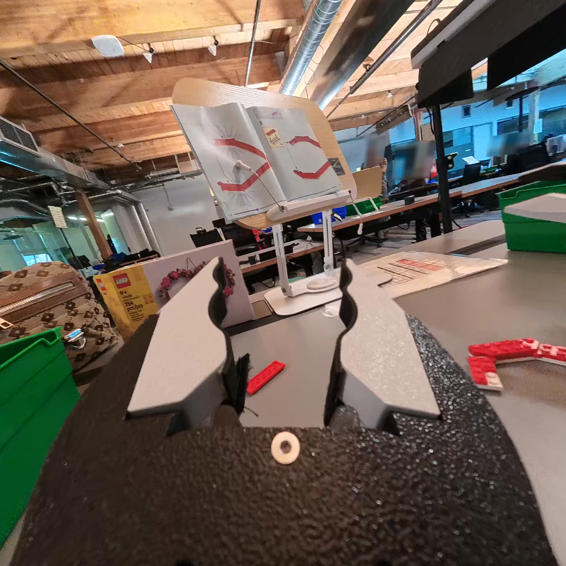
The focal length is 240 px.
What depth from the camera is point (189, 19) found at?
2.55 metres

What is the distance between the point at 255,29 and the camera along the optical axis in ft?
8.38

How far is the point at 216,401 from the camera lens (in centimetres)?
7.1

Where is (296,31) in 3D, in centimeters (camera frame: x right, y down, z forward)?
(19.6, -365.9, 346.2)

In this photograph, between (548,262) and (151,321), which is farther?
(548,262)

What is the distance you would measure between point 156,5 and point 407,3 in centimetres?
247.6

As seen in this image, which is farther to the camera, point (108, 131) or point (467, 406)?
point (108, 131)

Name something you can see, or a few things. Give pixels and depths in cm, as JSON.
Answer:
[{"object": "partly built angled red assembly", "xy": [517, 355], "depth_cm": 19.0}, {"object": "patterned bag", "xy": [52, 303], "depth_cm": 37.9}, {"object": "loose flat red plate", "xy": [266, 376], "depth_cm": 24.8}, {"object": "plastic sheet", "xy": [429, 269], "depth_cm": 43.1}, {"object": "open instruction booklet", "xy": [260, 156], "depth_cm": 36.8}]

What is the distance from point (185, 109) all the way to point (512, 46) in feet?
2.31

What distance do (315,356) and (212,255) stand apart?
22.1 cm

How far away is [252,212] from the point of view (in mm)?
341

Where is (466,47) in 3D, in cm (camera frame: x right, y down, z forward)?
(32.3, -41.6, 41.9)

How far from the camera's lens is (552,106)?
15.903 feet

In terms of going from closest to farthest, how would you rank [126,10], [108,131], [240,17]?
[126,10] → [240,17] → [108,131]

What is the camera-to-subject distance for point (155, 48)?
317.4 cm

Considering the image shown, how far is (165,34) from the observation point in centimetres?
258.4

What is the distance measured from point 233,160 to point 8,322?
1.234 ft

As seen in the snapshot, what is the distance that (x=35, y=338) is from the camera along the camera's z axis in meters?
0.25
